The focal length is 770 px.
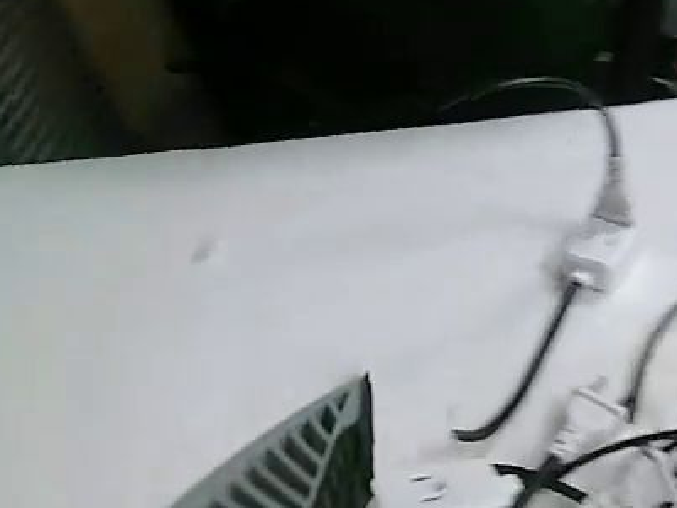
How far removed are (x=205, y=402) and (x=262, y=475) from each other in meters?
0.226

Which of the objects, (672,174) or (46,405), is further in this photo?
(672,174)

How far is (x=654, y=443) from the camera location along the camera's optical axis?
0.277m

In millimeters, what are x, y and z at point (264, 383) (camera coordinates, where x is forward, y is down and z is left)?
(324, 54, 31)

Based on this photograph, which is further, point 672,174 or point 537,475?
point 672,174

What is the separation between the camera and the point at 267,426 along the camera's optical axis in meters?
0.310

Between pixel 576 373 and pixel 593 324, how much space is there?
0.088 ft

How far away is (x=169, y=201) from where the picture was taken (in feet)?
1.364

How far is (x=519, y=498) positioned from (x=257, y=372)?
12.1cm

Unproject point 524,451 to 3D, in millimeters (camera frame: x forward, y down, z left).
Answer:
(286, 74, -70)

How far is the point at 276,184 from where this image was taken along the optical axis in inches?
16.32

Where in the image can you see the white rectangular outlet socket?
(433, 495)

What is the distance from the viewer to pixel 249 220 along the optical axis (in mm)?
397

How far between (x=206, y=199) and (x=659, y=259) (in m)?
0.229

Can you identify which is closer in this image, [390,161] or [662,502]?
[662,502]

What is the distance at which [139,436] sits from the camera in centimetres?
31.5

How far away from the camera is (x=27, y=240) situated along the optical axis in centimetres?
40.8

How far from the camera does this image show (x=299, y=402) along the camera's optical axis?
1.035 ft
